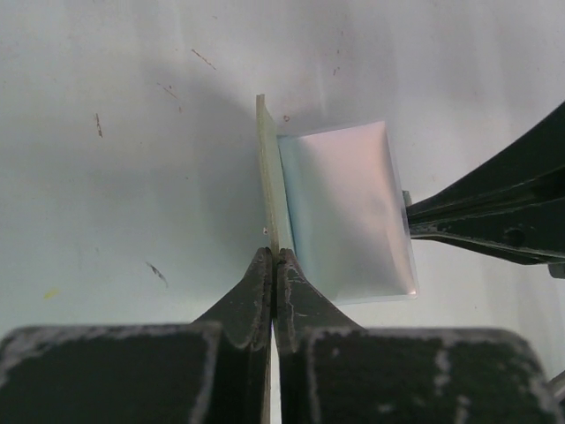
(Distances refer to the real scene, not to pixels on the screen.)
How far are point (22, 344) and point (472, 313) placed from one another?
1.131ft

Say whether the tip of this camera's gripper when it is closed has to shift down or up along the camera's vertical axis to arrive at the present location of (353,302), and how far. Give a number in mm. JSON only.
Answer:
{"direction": "down", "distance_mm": 30}

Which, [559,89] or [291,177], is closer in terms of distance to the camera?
[291,177]

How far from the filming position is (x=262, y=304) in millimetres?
91

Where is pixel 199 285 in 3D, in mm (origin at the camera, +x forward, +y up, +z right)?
(187, -36, -41)

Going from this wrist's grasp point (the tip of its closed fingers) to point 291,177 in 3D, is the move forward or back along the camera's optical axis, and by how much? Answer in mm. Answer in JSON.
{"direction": "forward", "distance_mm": 61}

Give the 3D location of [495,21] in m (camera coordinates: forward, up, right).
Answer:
(0.399, 0.201, 0.225)

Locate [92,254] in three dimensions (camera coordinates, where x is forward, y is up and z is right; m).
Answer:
(0.161, -0.018, -0.082)

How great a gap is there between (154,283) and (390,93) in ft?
0.715

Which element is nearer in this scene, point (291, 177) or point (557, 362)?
point (291, 177)

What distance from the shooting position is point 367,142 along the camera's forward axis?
19.9cm

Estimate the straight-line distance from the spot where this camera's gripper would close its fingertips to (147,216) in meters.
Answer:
0.068

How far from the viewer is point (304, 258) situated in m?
0.207

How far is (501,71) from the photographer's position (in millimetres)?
394

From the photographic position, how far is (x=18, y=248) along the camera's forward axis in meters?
0.147

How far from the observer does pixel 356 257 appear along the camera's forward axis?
0.198 m

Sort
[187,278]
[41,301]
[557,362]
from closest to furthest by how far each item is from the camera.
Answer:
1. [41,301]
2. [187,278]
3. [557,362]

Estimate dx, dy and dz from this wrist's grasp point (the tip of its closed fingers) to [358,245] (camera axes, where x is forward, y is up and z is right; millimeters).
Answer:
(49, 1, 42)

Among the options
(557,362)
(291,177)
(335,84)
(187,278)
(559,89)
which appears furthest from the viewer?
(559,89)

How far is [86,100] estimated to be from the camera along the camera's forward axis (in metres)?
0.166

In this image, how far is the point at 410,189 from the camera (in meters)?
0.287

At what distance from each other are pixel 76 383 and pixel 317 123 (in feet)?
0.740

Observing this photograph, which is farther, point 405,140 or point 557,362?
point 557,362

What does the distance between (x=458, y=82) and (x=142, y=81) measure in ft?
0.929

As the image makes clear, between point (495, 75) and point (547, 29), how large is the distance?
0.178 m

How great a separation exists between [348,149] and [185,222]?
0.092 meters

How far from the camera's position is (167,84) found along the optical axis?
188 mm
